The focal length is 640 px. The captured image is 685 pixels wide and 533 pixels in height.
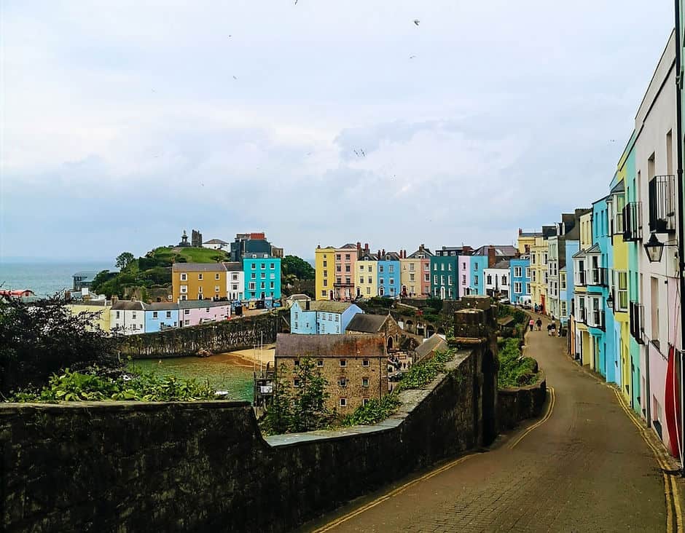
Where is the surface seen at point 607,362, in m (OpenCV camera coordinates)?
(12.93, 4.71, 31.03)

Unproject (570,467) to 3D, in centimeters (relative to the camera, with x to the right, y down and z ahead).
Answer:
(457, 405, 1277)

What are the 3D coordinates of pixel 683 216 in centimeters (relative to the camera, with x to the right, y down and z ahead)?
(624, -91, 1162)

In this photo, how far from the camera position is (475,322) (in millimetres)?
15312

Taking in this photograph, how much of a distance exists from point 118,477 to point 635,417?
790 inches

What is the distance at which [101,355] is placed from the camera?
1861cm

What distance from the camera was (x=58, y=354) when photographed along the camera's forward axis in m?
17.5

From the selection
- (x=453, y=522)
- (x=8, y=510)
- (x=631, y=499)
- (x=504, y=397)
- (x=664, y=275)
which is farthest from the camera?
(x=504, y=397)

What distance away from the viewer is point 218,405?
655 cm

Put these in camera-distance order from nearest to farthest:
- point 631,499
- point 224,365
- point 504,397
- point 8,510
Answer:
1. point 8,510
2. point 631,499
3. point 504,397
4. point 224,365

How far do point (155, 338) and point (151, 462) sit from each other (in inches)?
3005

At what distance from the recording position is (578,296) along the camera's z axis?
35.1 m

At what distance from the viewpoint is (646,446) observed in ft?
51.3

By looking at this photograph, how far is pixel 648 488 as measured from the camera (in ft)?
35.3

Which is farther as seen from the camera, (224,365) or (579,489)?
(224,365)

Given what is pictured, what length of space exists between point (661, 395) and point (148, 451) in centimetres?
1376

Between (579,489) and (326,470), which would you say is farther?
(579,489)

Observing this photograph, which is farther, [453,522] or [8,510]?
[453,522]

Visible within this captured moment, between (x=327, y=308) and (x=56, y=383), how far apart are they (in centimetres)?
6904

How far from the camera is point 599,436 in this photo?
17578mm

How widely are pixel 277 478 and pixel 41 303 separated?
606 inches

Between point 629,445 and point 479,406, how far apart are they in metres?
4.01

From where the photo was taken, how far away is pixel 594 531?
815 cm
